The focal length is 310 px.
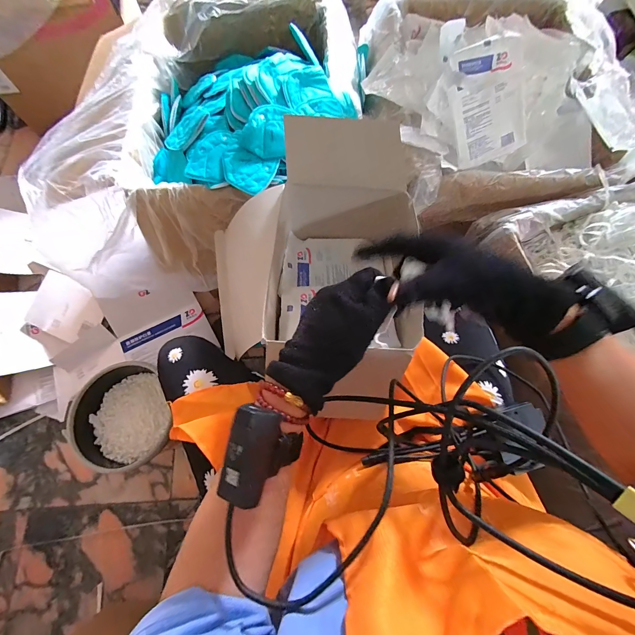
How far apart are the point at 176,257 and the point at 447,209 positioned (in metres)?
0.56

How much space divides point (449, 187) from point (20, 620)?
141.8cm

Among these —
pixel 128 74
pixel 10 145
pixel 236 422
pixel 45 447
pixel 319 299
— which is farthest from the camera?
pixel 10 145

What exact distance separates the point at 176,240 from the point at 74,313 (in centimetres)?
55.3

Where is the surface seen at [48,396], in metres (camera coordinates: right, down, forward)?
(-0.812, 0.240, 0.941)

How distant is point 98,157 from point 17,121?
121.5 centimetres

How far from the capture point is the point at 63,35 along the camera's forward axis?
1044 mm

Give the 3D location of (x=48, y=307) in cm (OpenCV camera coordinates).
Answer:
(-80.6, -2.9, 93.6)

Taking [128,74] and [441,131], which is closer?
[441,131]

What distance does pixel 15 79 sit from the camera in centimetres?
108.4

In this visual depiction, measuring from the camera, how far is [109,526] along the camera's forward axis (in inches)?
33.41

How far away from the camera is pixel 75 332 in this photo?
0.93m

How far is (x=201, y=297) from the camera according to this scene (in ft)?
3.31

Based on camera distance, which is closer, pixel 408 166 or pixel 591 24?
pixel 408 166

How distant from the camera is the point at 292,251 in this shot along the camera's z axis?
59.3 cm

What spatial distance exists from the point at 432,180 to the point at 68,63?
4.526 feet

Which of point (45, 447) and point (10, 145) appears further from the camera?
point (10, 145)

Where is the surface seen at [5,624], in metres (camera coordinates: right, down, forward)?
(-0.772, 0.760, 0.773)

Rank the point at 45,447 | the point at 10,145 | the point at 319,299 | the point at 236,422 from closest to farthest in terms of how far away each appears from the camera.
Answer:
the point at 236,422, the point at 319,299, the point at 45,447, the point at 10,145

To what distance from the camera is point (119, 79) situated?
64.9 centimetres

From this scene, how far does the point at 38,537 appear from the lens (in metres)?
0.83

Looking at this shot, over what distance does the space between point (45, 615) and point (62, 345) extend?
67.6cm

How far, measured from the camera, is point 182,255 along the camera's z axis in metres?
0.66
